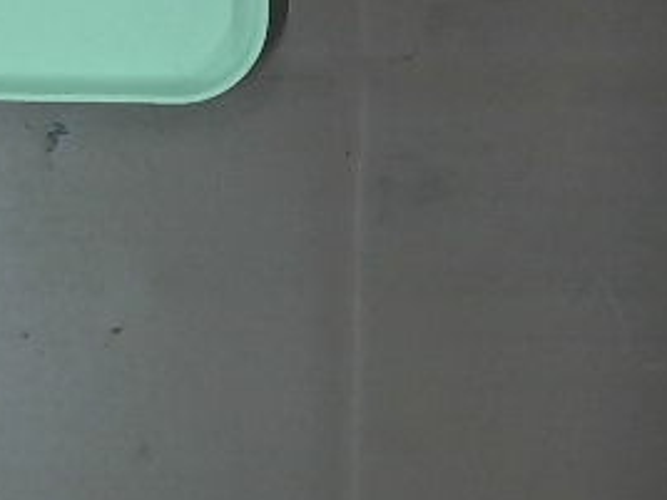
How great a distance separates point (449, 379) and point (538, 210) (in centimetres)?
7.8

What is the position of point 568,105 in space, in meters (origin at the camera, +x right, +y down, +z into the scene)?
(0.093, -0.057, 0.454)

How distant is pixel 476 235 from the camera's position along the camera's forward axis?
465 mm

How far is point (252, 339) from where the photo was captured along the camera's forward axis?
18.57 inches

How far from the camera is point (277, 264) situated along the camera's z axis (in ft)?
1.526

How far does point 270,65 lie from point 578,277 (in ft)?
0.494

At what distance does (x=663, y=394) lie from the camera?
48.2 centimetres

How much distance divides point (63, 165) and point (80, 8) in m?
0.062

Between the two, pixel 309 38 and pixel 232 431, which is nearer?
pixel 309 38

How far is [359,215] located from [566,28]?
10.9cm

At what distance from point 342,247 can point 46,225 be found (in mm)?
118

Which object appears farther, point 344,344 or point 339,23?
point 344,344

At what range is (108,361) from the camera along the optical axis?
472 mm

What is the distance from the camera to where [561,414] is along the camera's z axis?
48.2cm

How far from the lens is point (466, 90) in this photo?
452 millimetres

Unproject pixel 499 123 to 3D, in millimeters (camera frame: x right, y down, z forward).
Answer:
(65, -50, 455)

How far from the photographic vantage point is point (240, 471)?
1.587ft

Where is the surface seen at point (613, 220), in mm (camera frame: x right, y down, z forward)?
(112, -12, 465)

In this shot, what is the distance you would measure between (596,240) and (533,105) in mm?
60

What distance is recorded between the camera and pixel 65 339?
46.9 centimetres
